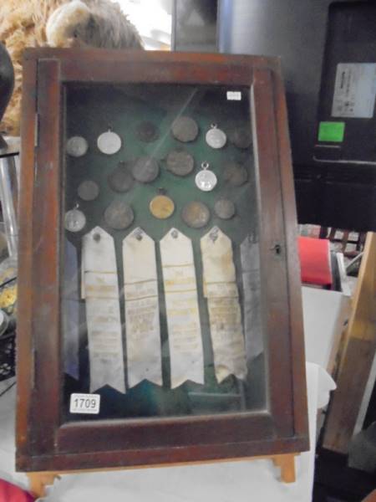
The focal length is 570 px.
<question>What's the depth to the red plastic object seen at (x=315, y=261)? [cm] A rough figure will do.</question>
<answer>~130 cm</answer>
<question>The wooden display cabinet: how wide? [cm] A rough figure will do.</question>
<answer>~38 cm</answer>
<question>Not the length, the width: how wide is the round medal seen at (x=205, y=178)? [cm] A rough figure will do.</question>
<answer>~3 cm</answer>
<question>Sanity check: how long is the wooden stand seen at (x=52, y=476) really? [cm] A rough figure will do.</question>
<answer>~36 cm</answer>
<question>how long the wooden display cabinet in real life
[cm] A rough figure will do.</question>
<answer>~56 cm</answer>
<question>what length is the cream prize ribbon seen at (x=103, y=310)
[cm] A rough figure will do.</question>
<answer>~22 cm</answer>
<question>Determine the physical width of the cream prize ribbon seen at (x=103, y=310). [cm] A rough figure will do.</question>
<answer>~5 cm</answer>
